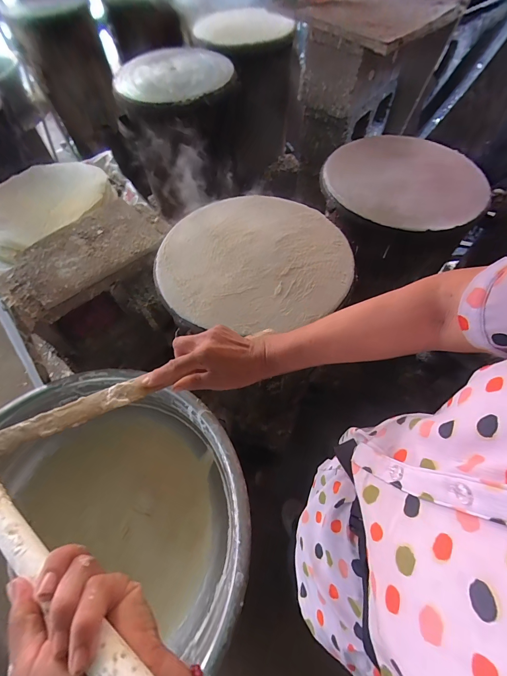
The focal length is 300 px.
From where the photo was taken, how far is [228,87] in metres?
0.93

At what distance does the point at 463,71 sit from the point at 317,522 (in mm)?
2403

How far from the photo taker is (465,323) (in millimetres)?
260

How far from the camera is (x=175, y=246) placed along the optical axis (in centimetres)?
61.6

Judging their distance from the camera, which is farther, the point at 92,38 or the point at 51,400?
the point at 92,38

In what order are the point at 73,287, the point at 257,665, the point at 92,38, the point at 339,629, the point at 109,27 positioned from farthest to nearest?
the point at 109,27
the point at 92,38
the point at 257,665
the point at 73,287
the point at 339,629

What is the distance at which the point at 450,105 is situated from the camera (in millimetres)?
1558

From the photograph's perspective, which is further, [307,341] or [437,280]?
[307,341]

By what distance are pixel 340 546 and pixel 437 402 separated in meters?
0.80

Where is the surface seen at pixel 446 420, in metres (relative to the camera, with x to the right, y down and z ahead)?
(0.155, 0.066, 0.243)

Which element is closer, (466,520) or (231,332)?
(466,520)

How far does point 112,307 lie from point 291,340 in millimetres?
602

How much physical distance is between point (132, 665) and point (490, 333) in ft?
1.07

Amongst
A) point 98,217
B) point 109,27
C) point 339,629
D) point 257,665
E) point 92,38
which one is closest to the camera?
point 339,629

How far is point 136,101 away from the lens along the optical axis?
0.89 m

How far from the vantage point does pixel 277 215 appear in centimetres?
65.7

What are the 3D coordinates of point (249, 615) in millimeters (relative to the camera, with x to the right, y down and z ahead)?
(-13, 882, 966)

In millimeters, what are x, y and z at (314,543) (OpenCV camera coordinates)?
(79, 267, 394)

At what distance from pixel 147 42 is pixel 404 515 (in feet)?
6.30

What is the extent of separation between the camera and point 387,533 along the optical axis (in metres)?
0.23

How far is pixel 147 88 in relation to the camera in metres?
0.90

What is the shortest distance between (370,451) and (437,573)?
0.379 ft

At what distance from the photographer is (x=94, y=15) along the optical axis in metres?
1.59
